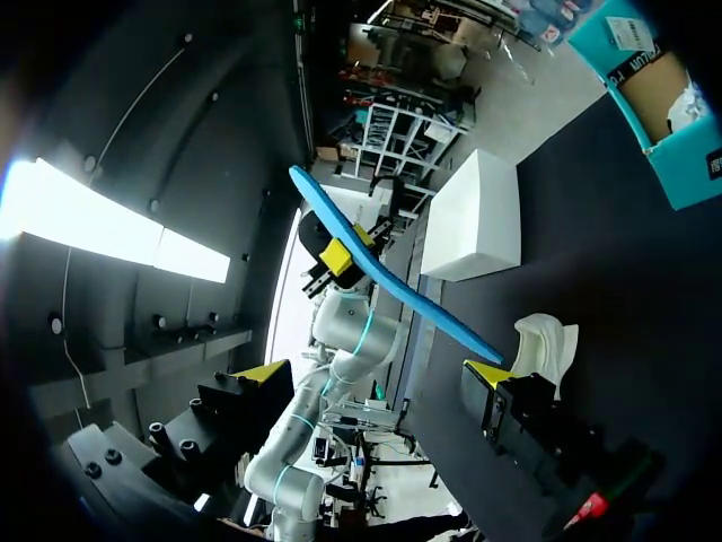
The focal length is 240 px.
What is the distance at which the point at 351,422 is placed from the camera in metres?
2.045

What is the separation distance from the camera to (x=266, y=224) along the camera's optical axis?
185.18 inches

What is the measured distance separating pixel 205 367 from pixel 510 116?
18.782 ft

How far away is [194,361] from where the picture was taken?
2283mm

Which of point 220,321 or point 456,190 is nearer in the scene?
point 456,190

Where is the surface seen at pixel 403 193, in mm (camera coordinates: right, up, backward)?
(422, 1406, -3766)

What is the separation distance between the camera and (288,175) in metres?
4.843

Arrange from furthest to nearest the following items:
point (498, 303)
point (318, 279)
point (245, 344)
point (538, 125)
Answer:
point (245, 344), point (538, 125), point (498, 303), point (318, 279)

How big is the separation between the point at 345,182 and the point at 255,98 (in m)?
2.805

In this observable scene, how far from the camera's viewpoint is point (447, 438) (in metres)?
0.615

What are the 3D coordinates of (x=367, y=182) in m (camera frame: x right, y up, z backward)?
(-0.240, 2.134, -4.992)

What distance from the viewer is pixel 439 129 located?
9.527 ft

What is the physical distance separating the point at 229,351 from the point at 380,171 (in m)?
5.083

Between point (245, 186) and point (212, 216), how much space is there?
101.0cm

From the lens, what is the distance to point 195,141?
1.859 metres

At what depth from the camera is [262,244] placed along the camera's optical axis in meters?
4.666

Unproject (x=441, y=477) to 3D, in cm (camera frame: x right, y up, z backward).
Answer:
(20.6, -64.5, -54.7)

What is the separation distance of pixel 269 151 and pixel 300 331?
3.805 meters

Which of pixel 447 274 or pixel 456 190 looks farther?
pixel 447 274

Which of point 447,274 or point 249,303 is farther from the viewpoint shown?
point 249,303

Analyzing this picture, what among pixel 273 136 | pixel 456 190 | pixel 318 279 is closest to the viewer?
pixel 318 279

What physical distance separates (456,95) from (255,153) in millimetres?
3505

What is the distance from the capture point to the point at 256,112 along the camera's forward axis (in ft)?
9.137
